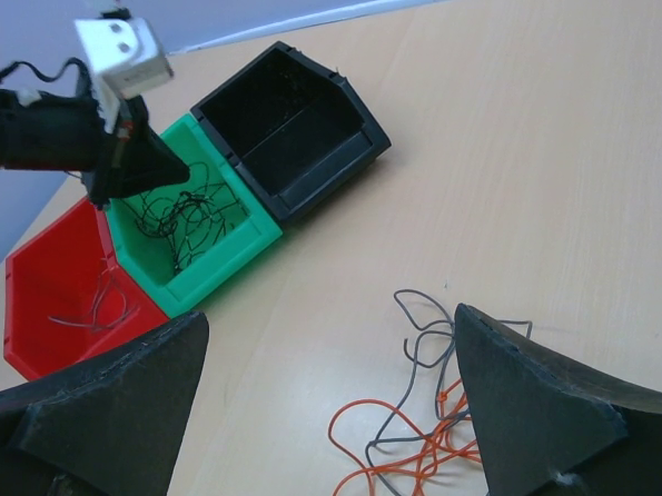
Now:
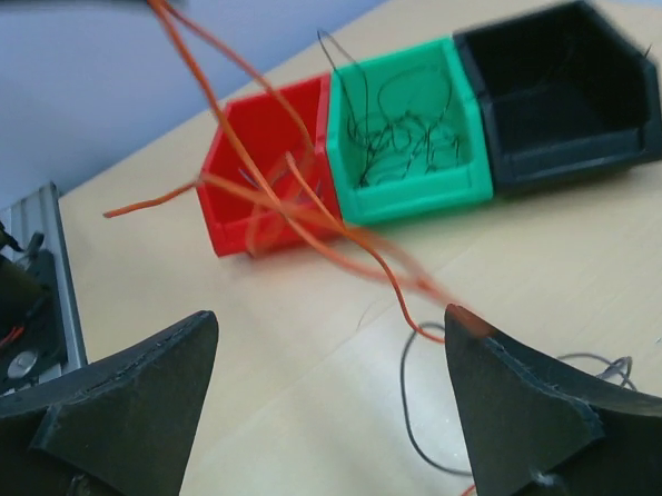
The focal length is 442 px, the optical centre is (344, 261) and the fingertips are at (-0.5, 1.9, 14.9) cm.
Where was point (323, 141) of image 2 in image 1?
[113, 257]
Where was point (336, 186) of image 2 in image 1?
[145, 290]
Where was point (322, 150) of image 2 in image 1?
[116, 266]
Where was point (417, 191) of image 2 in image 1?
[222, 258]
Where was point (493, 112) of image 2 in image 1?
[245, 168]
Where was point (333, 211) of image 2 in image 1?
[154, 313]
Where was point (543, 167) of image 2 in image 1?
[310, 191]
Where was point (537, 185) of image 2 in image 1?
[311, 207]
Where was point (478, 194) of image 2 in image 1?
[270, 236]
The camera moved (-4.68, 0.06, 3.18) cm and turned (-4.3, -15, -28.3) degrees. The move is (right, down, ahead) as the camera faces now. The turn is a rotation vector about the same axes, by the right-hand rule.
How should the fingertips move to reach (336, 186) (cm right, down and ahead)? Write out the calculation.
In image 1: (145, 290)
Lens distortion: small
With the camera's turn undone = (145, 290) rotated by (4.3, 15, 28.3) degrees = (284, 193)
Shift in x = 284 - 336 = -52 px
Pixels from centre = 284 - 344 = -60 px
Depth = (focal length · move right - pixels from centre · move ahead) / shift = (442 · (-4.68) - (-60) · 3.18) / (-52) = (-2068.56 - (-190.8)) / (-52) = -1877.76 / (-52) = 36.1 cm
Right of the camera = (x - centre x) · depth / focal length = (336 - 344) · 36.1 / 442 = -0.7 cm
Down from the camera = (y - centre y) · depth / focal length = (186 - 261) · 36.1 / 442 = -6.1 cm
From the fingertips = (right, down, depth) - fingertips = (-0.7, -6.1, 36.1) - (-0.5, 1.9, 14.9) = (-0.2, -8.0, 21.2) cm
Would closing now pinch that exact spot? no
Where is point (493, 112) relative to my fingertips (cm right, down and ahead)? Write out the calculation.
In image 1: (245, 168)
Lens distortion: small
With the camera's turn undone = (245, 168) rotated by (4.3, 15, 28.3) degrees = (421, 127)
Shift in x = 421 - 493 = -72 px
Pixels from centre = 421 - 344 = 77 px
Depth = (focal length · move right - pixels from centre · move ahead) / shift = (442 · (-4.68) - 77 · 3.18) / (-72) = (-2068.56 - 244.86) / (-72) = -2313.42 / (-72) = 32.1 cm
Right of the camera = (x - centre x) · depth / focal length = (493 - 344) · 32.1 / 442 = 10.8 cm
Down from the camera = (y - centre y) · depth / focal length = (112 - 261) · 32.1 / 442 = -10.8 cm
From the fingertips = (right, down, depth) - fingertips = (10.8, -10.8, 32.1) - (-0.5, 1.9, 14.9) = (11.3, -12.7, 17.2) cm
Would closing now pinch that exact spot? no
